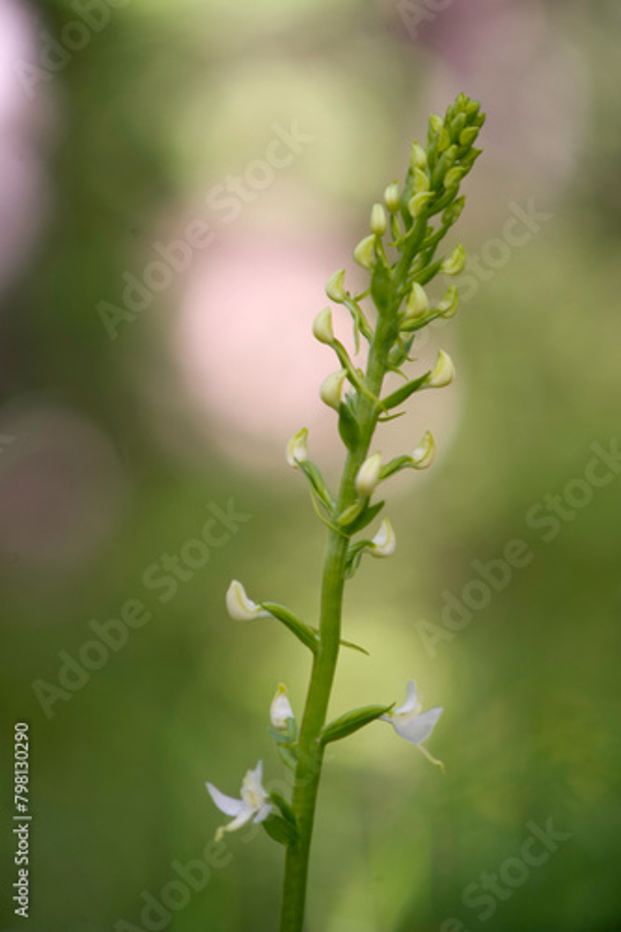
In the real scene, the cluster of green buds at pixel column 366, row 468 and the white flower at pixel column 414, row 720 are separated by 4.7cm, point to point.
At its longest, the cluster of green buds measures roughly 13.6cm.
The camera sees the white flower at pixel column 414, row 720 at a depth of 25.5cm.
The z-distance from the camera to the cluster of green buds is 24.4cm.
